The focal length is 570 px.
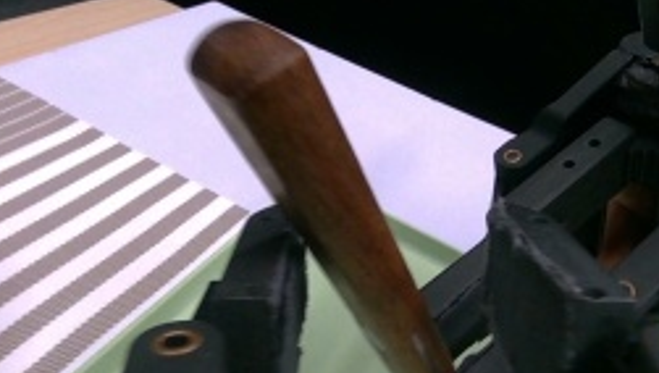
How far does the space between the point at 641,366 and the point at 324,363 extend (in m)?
0.217

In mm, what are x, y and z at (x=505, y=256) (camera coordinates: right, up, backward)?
(28, -11, -88)

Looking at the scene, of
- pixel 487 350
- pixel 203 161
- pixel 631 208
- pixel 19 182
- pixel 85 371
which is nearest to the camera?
pixel 487 350

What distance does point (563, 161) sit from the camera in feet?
0.525

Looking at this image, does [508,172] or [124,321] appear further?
[124,321]

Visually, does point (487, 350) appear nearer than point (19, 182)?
Yes

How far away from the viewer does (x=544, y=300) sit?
0.244 ft

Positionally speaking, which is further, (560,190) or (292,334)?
(560,190)

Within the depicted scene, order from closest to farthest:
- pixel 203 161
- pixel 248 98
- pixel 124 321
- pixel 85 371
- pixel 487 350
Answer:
pixel 248 98 < pixel 487 350 < pixel 85 371 < pixel 124 321 < pixel 203 161

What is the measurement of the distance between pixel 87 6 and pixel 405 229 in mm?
413

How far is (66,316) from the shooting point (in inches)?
10.32

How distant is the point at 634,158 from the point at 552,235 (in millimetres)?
96

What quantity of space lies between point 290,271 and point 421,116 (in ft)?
1.413

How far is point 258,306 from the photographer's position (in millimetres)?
74

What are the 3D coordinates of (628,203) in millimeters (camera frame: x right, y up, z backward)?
(94, -5, -176)

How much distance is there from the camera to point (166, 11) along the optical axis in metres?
0.596

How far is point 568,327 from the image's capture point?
6.8 centimetres

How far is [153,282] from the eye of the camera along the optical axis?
28.9 centimetres

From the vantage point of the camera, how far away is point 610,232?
179mm

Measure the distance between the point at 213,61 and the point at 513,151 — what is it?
0.370 ft

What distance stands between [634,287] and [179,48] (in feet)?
1.467

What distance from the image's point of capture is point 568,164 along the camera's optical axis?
161 millimetres

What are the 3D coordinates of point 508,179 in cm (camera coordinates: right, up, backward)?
(5.1, 0.2, -16.3)
